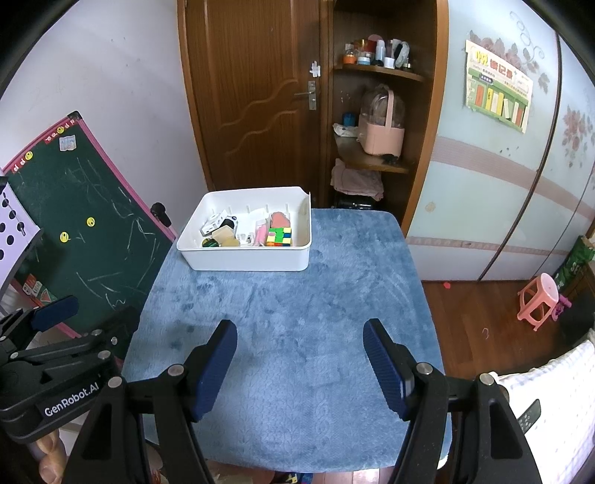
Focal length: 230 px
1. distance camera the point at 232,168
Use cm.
147.0 cm
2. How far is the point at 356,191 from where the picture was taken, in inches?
44.5 in
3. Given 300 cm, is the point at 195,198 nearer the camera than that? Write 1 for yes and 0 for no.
1
